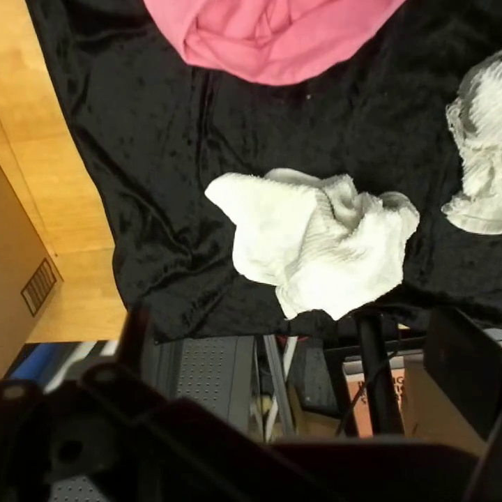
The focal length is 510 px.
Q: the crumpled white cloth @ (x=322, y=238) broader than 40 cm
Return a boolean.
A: False
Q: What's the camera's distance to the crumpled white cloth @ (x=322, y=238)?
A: About 51.5 cm
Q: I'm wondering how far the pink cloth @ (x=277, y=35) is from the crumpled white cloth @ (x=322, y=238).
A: About 19.7 cm
